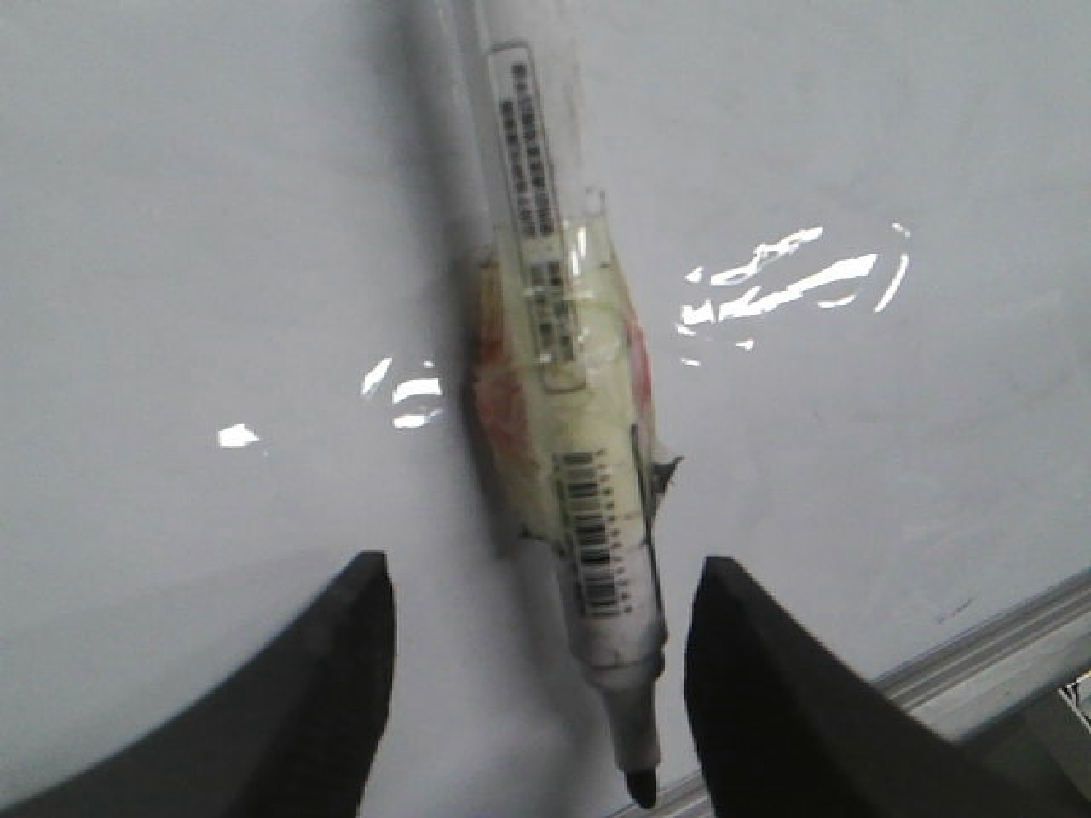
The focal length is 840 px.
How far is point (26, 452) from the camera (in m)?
0.114
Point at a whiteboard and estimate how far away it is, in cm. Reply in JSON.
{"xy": [846, 186], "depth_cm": 16.6}
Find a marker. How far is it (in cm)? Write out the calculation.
Position in the image: (563, 382)
Opposite edges: (480, 422), (648, 383)
Size in pixels = √((648 - 480)² + (422 - 383)²) = 172 px
Actual size ≈ 2.6 cm
Distance = focal length · actual size / size in pixels = 840 · 2.6 / 172 = 12.7 cm
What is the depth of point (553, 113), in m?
0.110
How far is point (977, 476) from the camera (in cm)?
18.5
